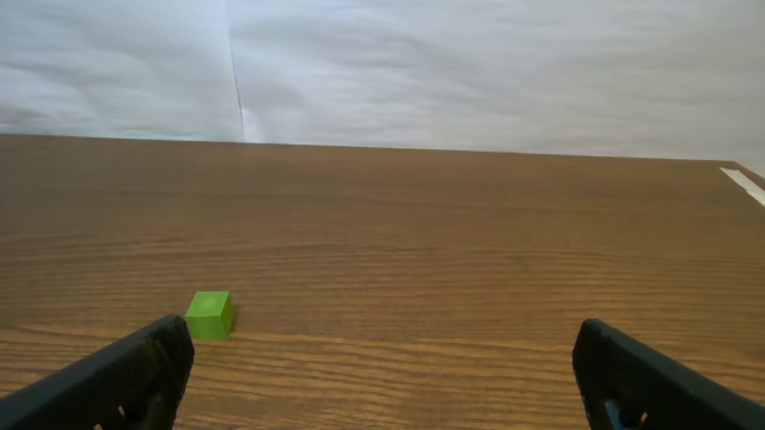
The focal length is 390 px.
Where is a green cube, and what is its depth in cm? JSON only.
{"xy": [210, 311], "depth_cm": 30.1}
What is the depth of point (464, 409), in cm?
26.1
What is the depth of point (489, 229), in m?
0.45
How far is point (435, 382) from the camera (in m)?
0.28
